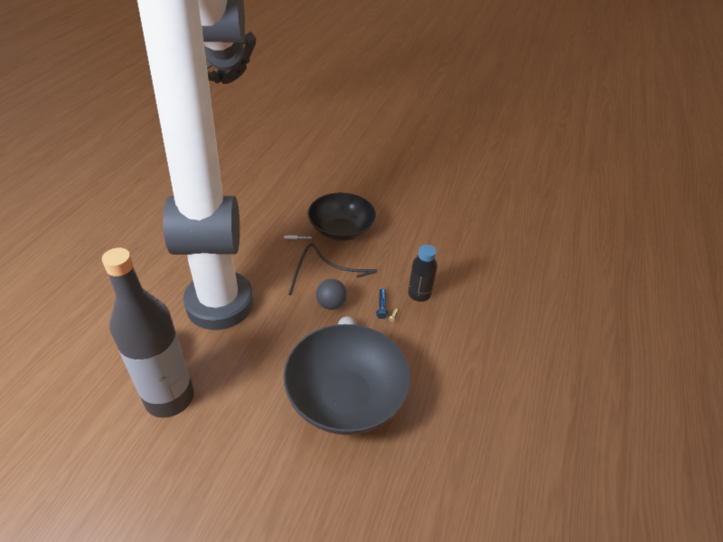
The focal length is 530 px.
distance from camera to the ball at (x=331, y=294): 93.1 centimeters
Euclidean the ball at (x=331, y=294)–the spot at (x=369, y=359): 13.6 centimeters
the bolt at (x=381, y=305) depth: 96.4 centimeters
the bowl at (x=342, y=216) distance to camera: 115.5 centimeters
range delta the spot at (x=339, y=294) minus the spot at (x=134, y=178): -28.7 centimeters
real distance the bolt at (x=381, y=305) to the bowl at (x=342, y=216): 27.6 centimeters
